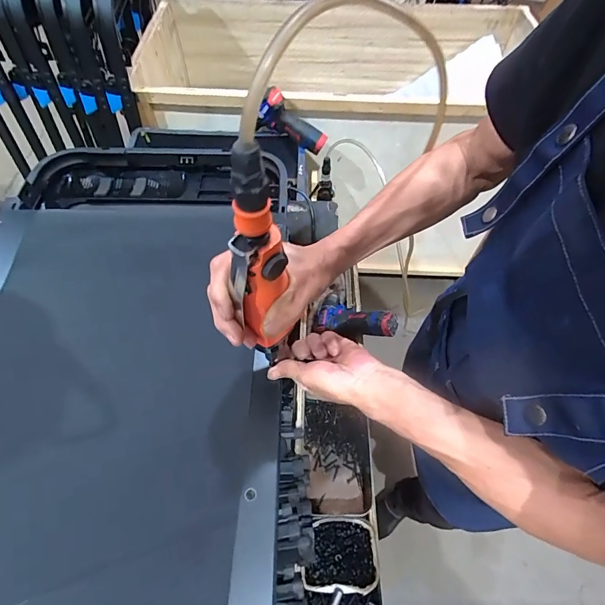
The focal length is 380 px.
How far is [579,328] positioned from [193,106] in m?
1.077

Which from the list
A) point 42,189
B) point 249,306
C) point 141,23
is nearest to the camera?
point 249,306

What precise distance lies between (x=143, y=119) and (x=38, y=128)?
30.4 cm

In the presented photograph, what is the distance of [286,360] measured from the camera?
474 millimetres

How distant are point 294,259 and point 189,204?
0.447m

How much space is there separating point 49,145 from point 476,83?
1.547 m

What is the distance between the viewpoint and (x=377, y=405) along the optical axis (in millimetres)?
405

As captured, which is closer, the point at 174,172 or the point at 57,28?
the point at 174,172

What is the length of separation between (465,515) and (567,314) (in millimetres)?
603

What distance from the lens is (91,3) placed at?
911mm

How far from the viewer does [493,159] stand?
1.328ft

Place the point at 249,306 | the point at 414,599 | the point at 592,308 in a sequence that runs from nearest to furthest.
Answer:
1. the point at 592,308
2. the point at 249,306
3. the point at 414,599

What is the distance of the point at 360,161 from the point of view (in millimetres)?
1181

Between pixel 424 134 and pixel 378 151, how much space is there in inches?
5.58

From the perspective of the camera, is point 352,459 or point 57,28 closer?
point 352,459

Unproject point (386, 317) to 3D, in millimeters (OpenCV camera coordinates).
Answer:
(183, 33, 817)

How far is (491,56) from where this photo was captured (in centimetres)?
145.3

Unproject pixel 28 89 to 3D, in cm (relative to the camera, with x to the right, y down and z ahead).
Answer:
(-71.1, -55.2, 97.9)

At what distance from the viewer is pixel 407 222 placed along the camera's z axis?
425 millimetres

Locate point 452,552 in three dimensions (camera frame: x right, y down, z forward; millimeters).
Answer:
(462, 771, 1163)

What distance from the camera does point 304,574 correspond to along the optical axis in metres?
0.603

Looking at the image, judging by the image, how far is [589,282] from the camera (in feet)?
0.766

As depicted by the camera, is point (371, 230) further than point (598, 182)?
Yes
